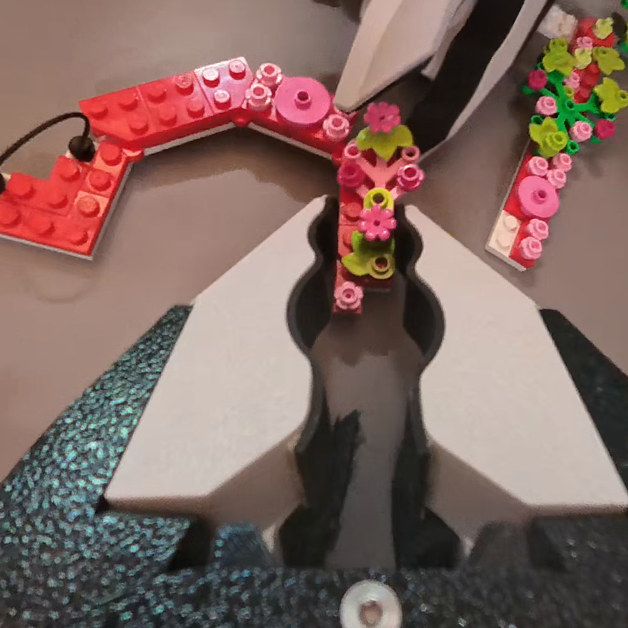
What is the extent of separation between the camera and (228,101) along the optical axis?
0.473 ft

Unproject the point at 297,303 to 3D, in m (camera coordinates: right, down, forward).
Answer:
(-0.003, -0.003, 0.097)

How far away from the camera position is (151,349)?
9.0cm

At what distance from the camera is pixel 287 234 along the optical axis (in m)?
0.116

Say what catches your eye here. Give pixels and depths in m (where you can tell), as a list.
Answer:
- flowered red segment [366,243]: 0.135 m
- long red Lego chain [165,111]

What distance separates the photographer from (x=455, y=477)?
0.229ft

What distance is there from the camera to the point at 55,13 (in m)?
0.158

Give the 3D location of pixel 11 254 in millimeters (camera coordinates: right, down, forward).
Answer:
(-77, -17, 139)

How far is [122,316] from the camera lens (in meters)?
0.141

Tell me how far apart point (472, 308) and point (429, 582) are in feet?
0.167

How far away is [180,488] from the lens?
70 millimetres

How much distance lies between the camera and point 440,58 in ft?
0.536
